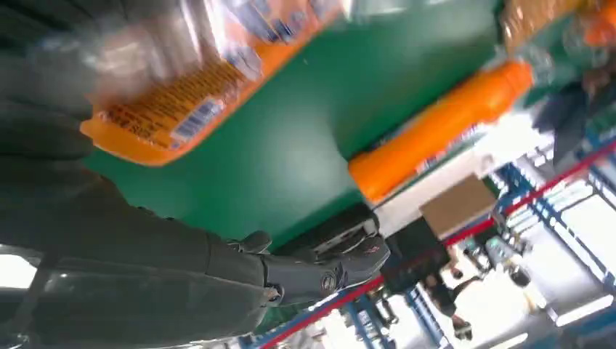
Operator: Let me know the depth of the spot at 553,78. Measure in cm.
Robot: 60.0 cm.
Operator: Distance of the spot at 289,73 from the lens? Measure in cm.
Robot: Estimated at 27.3 cm.
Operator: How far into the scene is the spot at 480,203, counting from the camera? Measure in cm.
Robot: It's roughly 100.3 cm from the lens.
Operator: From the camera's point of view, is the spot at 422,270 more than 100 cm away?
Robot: Yes.
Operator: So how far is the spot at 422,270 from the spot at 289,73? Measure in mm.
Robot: It comes to 1681 mm.
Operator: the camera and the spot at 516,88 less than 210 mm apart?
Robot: No.
